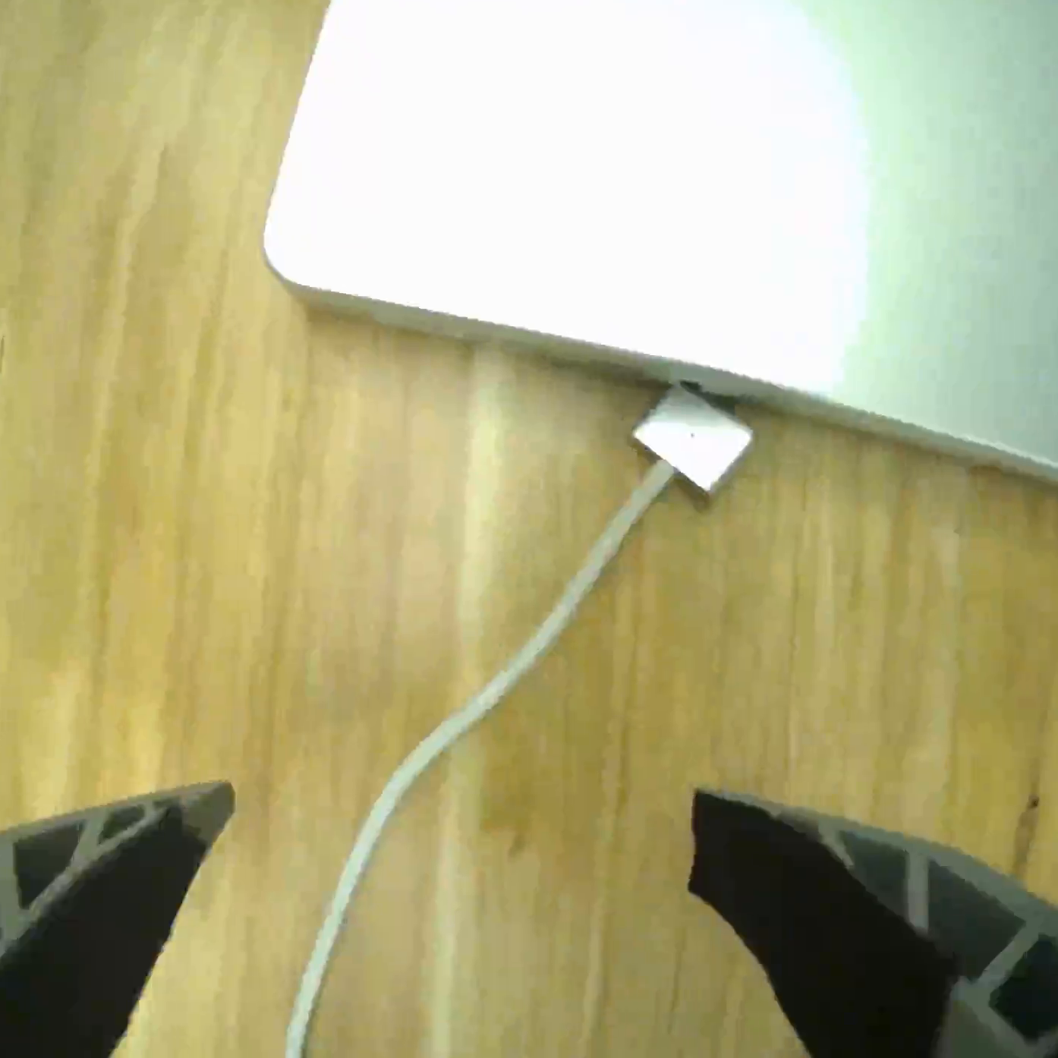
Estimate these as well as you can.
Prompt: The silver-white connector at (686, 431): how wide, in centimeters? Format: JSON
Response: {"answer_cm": 1.6}

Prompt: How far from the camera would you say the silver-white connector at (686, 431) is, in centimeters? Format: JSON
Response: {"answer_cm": 12.3}

